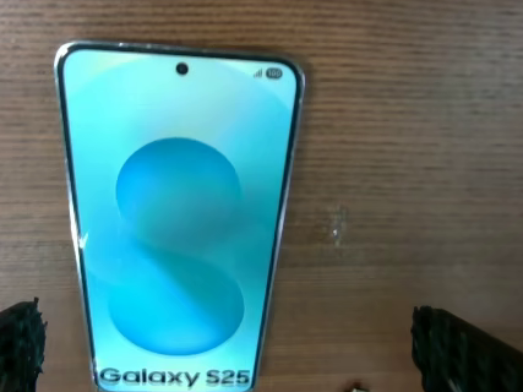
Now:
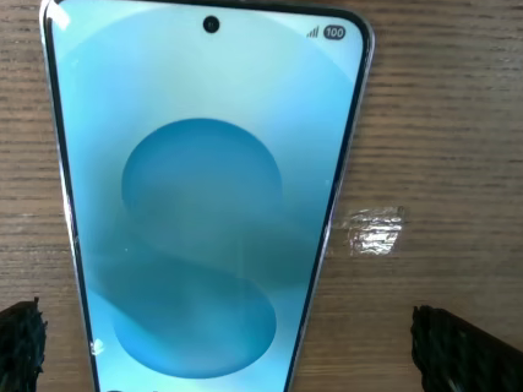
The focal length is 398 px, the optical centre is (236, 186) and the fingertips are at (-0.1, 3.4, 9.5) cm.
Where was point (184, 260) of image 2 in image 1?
[166, 253]
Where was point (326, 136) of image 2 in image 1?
[272, 152]
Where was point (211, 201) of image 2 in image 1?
[186, 204]
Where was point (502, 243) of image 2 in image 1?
[429, 236]
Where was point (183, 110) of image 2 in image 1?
[162, 132]
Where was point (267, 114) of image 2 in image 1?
[226, 134]
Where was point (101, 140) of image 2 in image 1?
[99, 157]
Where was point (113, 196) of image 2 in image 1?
[109, 201]
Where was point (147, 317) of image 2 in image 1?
[137, 303]
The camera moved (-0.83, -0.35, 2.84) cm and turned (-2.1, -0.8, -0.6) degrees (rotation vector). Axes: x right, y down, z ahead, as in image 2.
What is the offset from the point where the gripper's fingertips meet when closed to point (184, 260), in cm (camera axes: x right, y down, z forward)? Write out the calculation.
Match in image 1: (166, 253)
Lens distortion: small
Corrected for the turn = (166, 253) rotated by (2.1, 0.8, 0.6) degrees = (171, 237)
Disparity in y = 237 - 260 = -23 px
Pixels from centre = 237 - 186 = 51 px
Depth = (focal length * move down - pixels from centre * move ahead) / disparity = (398 * (-0.35) - 51 * 2.84) / (-23) = (-139.3 - 144.84) / (-23) = -284.14 / (-23) = 12.4 cm
Right of the camera = (x - centre x) * depth / focal length = (184 - 236) * 12.4 / 398 = -1.6 cm
Down from the camera = (y - centre y) * depth / focal length = (260 - 186) * 12.4 / 398 = 2.3 cm
Offset = (right, down, depth) - fingertips = (-1.6, 2.3, 12.4) - (-0.1, 3.4, 9.5) = (-1.5, -1.1, 2.9) cm
Between the fingers? no
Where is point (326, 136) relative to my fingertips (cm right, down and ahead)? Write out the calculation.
Match in image 1: (272, 152)
Lens distortion: small
Corrected for the turn = (272, 152) rotated by (2.1, 0.8, 0.6) degrees = (278, 138)
Disparity in x = 278 - 326 = -48 px
Pixels from centre = 278 - 236 = 42 px
Depth = (focal length * move right - pixels from centre * move ahead) / disparity = (398 * (-0.83) - 42 * 2.84) / (-48) = (-330.34 - 119.28) / (-48) = -449.62 / (-48) = 9.4 cm
Right of the camera = (x - centre x) * depth / focal length = (326 - 236) * 9.4 / 398 = 2.1 cm
Down from the camera = (y - centre y) * depth / focal length = (136 - 186) * 9.4 / 398 = -1.2 cm
Offset = (right, down, depth) - fingertips = (2.1, -1.2, 9.4) - (-0.1, 3.4, 9.5) = (2.2, -4.6, -0.1) cm
Between the fingers? no
